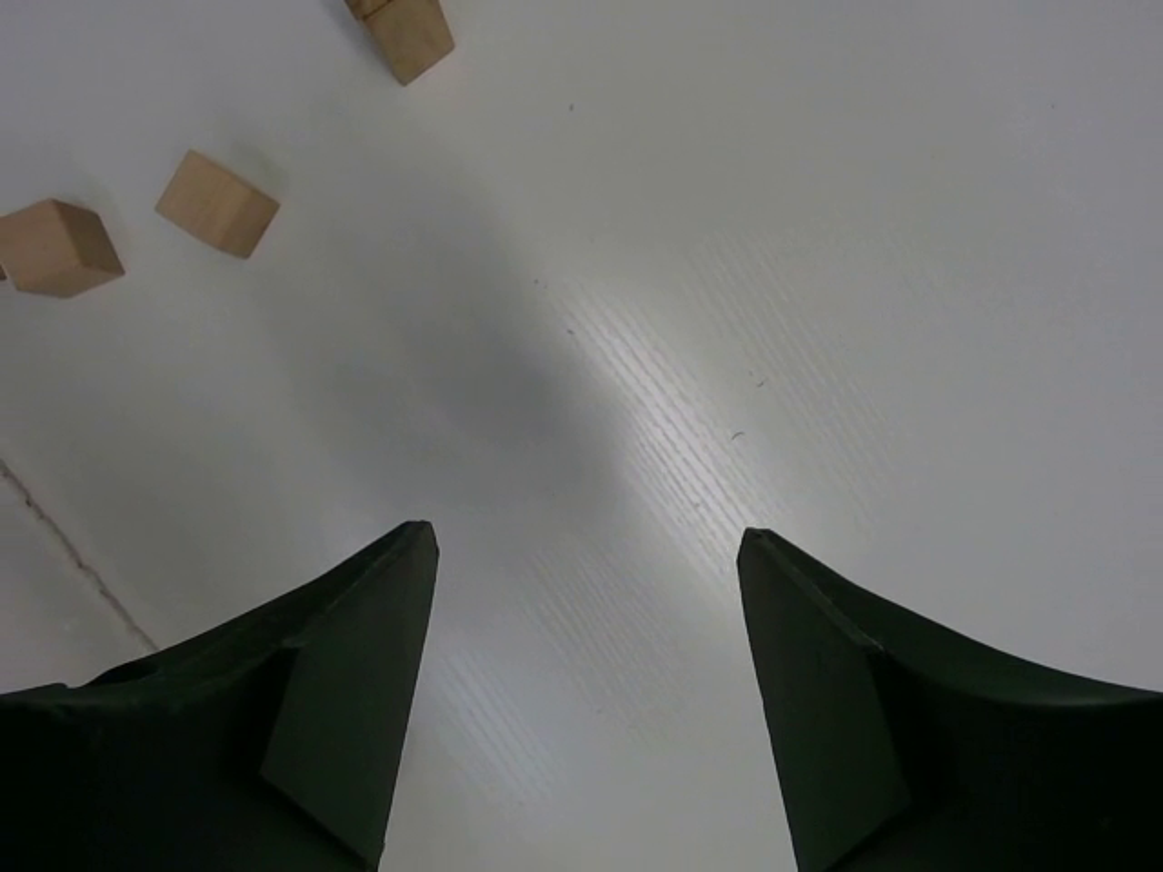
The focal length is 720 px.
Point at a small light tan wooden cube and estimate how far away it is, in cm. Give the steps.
Pixel: (208, 200)
Edges: (198, 239), (235, 176)
Size in pixels = √((235 − 198)² + (239 − 176)²) = 73 px
Real size ≈ 3.0 cm
Depth = focal length × real size ÷ size in pixels = 720 × 3.0 ÷ 73 = 29.6 cm
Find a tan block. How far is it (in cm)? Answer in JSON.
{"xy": [409, 28], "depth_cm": 27.7}
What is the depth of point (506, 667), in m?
0.343
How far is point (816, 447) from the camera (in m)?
0.339
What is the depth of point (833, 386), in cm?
33.6
